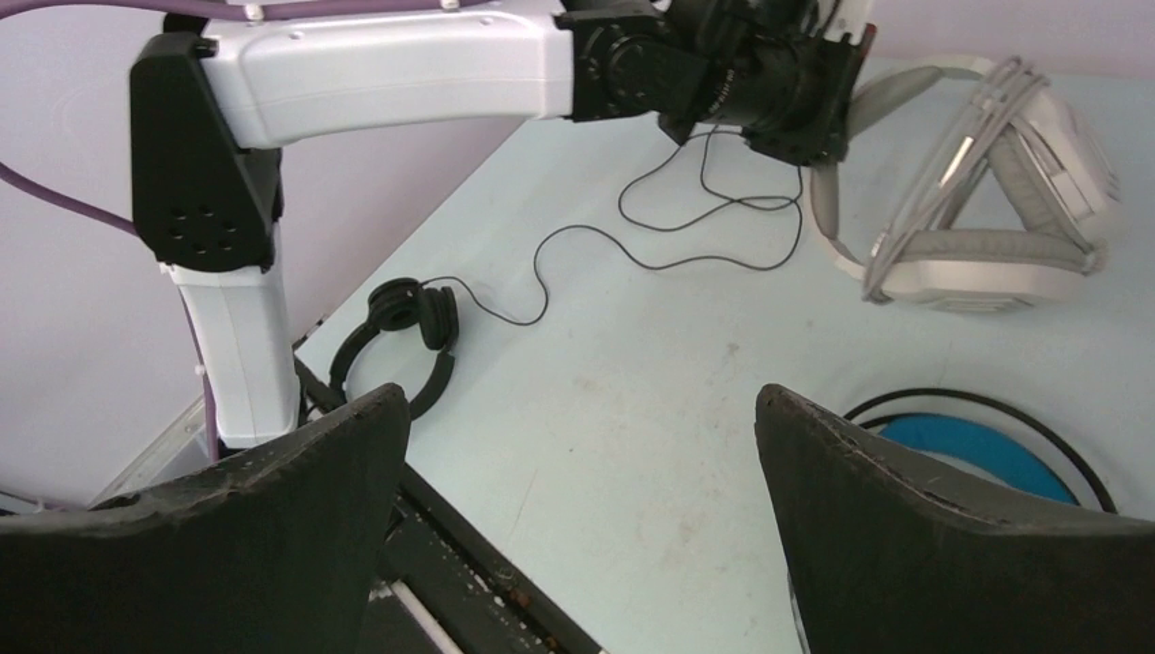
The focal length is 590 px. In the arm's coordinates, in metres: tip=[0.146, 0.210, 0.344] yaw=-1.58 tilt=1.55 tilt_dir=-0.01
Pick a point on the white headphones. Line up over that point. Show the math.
White headphones: at (960, 269)
Where the gripper would land: (759, 639)
Offset right in the picture: about 0.184 m
Offset up in the picture: about 0.195 m
Picture right, in the arm's axes = (cos(yaw), sin(yaw)) = (cos(-1.58), sin(-1.58)) = (-0.009, -1.000)
Picture up, in the arm's axes = (-sin(yaw), cos(yaw)) = (1.000, -0.009)
Move = offset right * picture right + offset up * picture up = 0.184 * (-0.009, -1.000) + 0.195 * (1.000, -0.009) = (0.193, -0.186) m
Target = tip + move = (0.146, 0.210) + (0.193, -0.186) = (0.339, 0.024) m
Distance to move = sqrt(0.193^2 + (-0.186)^2) = 0.268 m
Lined up before the move (within 0.02 m)? 0.268 >= 0.02, so no
